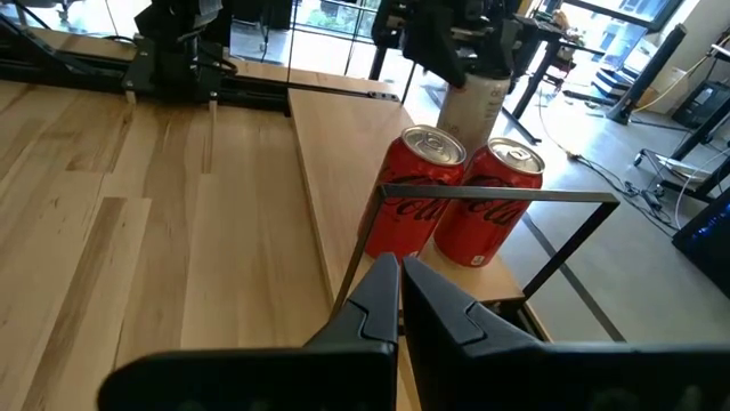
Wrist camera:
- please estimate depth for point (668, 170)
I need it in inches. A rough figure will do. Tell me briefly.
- The z-distance from the camera to point (668, 170) is 115 inches.
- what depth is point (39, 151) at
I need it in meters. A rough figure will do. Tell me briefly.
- In camera coordinates, point (39, 151) has a depth of 0.40 meters.
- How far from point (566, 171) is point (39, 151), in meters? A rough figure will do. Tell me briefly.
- The real-world distance between point (39, 151) and point (566, 171) is approximately 2.98 meters.
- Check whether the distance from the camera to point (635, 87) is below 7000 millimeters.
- Yes.
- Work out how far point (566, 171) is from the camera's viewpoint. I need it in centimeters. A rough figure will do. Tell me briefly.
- The camera is separated from point (566, 171) by 275 centimeters.
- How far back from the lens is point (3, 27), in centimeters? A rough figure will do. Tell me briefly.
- Point (3, 27) has a depth from the camera of 44 centimeters.
